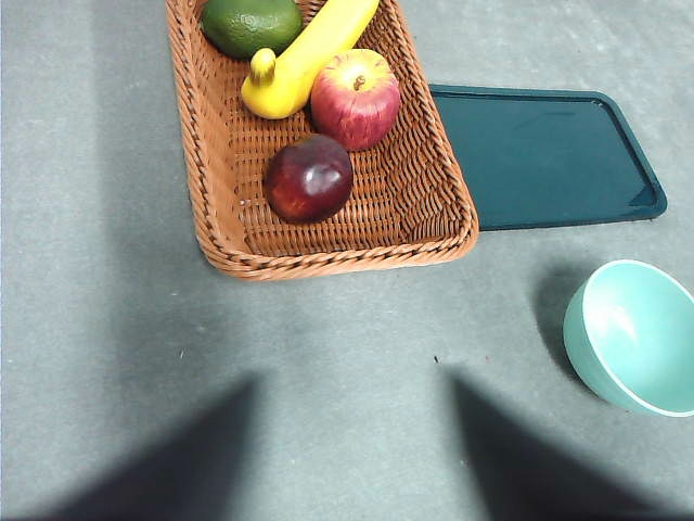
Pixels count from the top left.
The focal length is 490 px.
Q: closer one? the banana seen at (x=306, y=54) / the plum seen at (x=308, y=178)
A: The plum.
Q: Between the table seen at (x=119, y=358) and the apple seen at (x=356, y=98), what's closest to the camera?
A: The table.
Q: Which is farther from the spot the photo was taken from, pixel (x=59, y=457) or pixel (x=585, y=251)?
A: Pixel (x=585, y=251).
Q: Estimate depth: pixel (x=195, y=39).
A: 37.4 centimeters.
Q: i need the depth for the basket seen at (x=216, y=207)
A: 30.9 centimeters.
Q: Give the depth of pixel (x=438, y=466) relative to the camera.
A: 33.6 centimeters.
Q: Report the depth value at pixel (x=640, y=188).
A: 51.8 centimeters.
